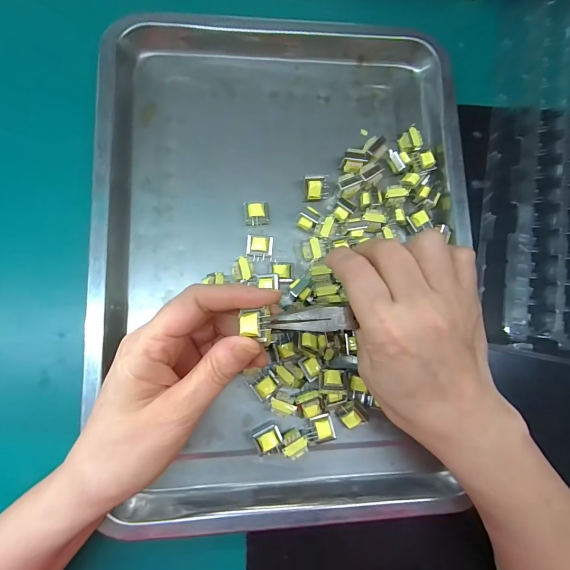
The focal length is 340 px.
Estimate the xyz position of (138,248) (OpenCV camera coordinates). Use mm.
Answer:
(-113, -28, 262)

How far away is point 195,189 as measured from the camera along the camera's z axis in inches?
10.96

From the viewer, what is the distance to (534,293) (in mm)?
287

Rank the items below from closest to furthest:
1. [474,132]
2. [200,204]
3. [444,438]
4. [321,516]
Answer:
[444,438]
[321,516]
[200,204]
[474,132]

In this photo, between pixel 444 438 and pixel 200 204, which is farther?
pixel 200 204

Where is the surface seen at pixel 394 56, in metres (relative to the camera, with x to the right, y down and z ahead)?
(0.097, -0.203, 0.301)

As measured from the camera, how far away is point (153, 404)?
6.49 inches

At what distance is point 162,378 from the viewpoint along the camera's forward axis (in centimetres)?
17.0

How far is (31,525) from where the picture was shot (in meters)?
0.161

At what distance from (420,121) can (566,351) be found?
22.6cm

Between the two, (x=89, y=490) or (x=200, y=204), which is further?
(x=200, y=204)

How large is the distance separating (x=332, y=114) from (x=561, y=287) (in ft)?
0.773

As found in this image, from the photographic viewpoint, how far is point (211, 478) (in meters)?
0.248

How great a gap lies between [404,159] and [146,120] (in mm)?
215

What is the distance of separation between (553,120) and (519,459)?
288 mm

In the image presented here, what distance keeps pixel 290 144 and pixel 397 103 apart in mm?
107

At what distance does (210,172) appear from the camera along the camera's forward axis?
282 mm

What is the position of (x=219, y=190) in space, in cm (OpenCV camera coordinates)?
(-5.4, -7.8, 28.0)

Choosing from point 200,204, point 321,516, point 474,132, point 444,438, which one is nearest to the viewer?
point 444,438

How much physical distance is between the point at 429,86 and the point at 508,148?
9.0 cm

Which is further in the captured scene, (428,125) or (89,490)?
(428,125)

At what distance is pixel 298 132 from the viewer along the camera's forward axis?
0.963ft

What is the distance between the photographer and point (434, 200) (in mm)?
283
